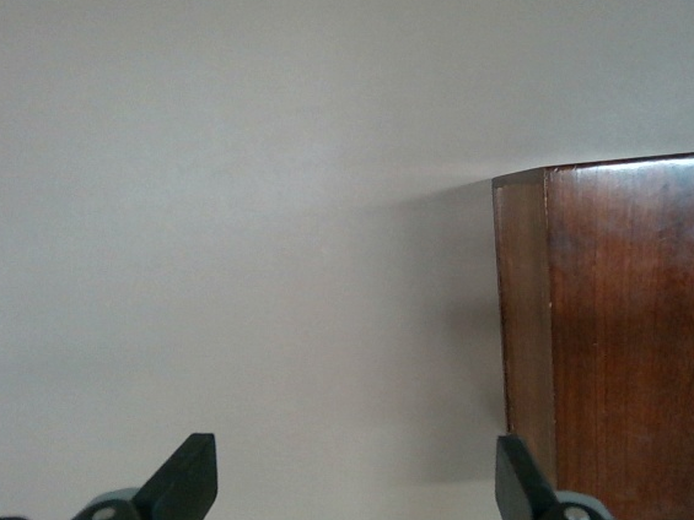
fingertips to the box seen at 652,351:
34cm
